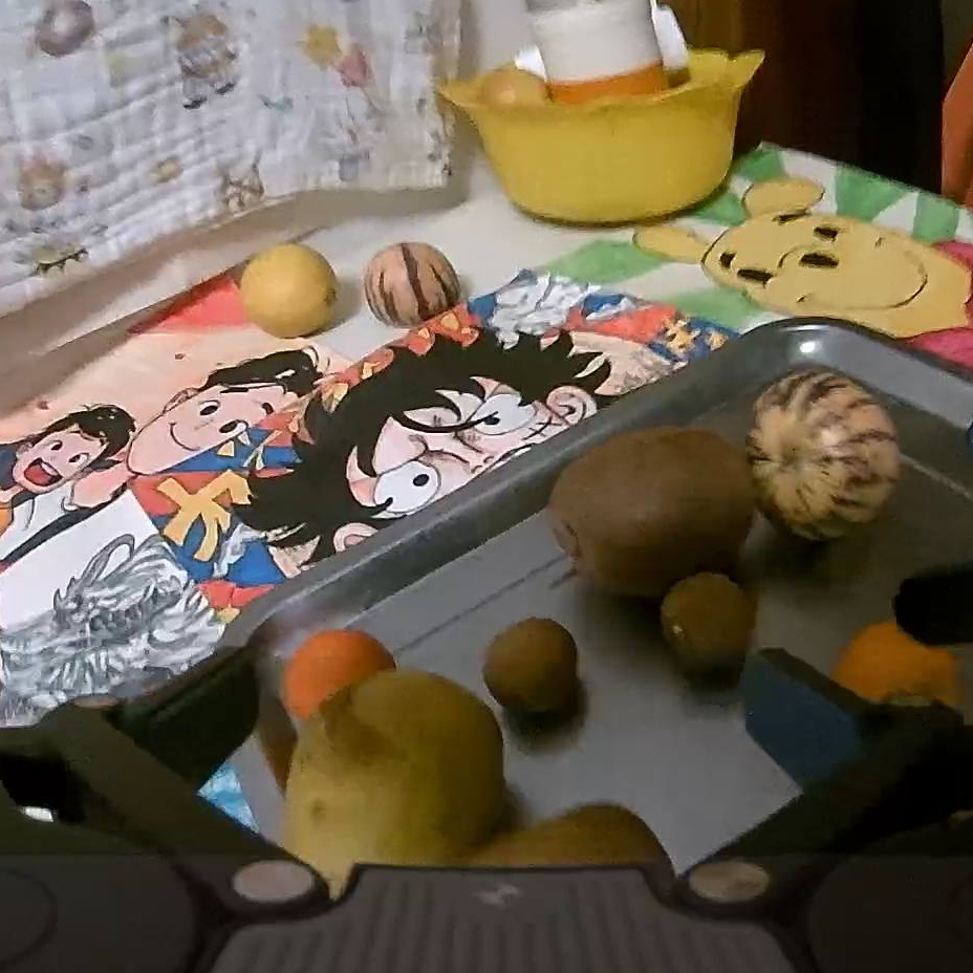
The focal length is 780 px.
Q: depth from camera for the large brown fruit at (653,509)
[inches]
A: 8.8 inches.
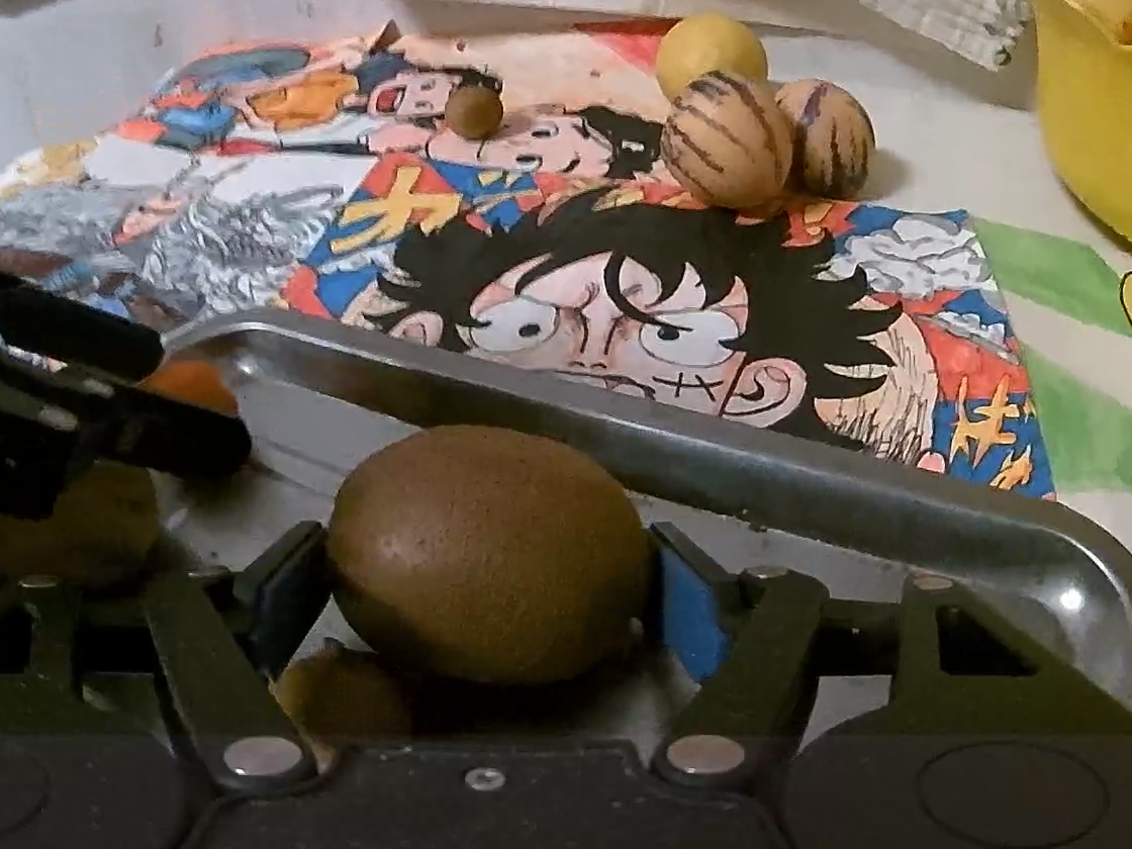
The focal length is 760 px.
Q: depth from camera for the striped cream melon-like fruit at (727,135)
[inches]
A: 10.2 inches.
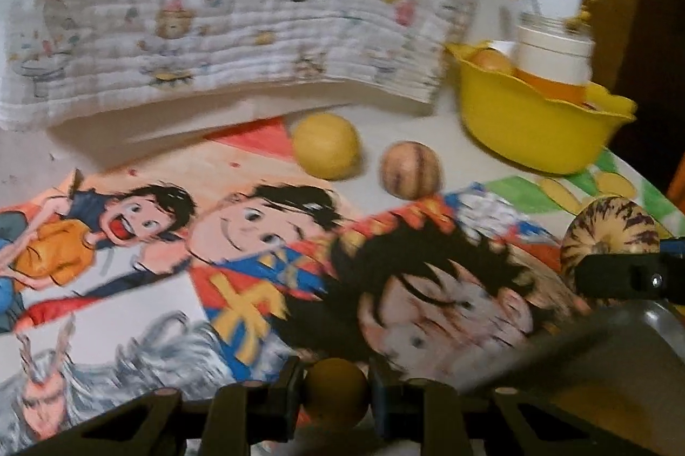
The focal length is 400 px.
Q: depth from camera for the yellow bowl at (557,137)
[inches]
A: 12.8 inches.
